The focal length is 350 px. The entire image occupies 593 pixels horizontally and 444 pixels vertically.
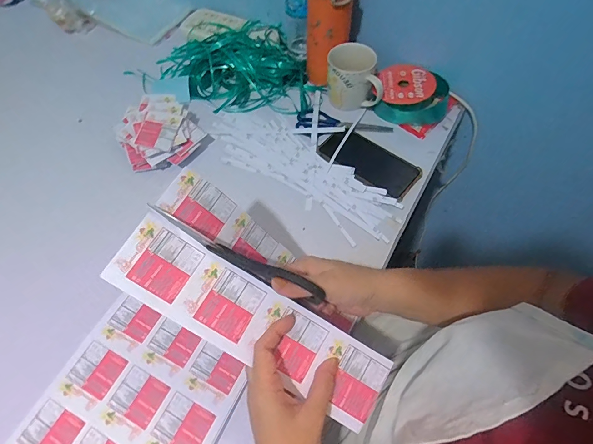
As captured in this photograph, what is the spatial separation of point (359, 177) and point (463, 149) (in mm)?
283

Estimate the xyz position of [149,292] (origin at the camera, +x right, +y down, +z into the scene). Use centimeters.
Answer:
(-13.9, 6.6, 33.2)

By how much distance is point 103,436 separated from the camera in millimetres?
403

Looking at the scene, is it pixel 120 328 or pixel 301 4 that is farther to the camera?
pixel 301 4

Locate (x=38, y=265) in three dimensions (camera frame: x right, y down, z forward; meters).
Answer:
(-0.401, 0.068, 0.547)

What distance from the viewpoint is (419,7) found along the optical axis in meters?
0.54

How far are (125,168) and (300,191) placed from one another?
31.0 cm

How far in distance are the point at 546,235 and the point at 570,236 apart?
0.143ft

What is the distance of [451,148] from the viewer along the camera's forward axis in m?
0.72

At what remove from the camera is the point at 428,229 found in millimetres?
1022

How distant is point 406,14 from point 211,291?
1.761ft

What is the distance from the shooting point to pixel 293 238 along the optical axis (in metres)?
0.53

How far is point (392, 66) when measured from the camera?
0.68m

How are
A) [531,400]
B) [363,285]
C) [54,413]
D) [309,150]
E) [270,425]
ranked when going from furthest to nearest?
1. [309,150]
2. [54,413]
3. [363,285]
4. [270,425]
5. [531,400]

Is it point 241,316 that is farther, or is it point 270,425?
point 241,316

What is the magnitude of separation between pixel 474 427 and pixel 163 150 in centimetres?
54.8

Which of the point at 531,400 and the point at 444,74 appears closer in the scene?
the point at 531,400

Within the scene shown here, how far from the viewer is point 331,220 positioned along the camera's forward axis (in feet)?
1.78

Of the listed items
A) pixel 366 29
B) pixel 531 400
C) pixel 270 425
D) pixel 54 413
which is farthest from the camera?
pixel 366 29

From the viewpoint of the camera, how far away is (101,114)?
2.273ft

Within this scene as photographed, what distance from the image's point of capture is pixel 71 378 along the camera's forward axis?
43.0 centimetres

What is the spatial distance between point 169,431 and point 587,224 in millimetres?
850

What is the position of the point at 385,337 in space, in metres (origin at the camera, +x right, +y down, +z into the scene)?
(0.126, 0.165, 0.499)
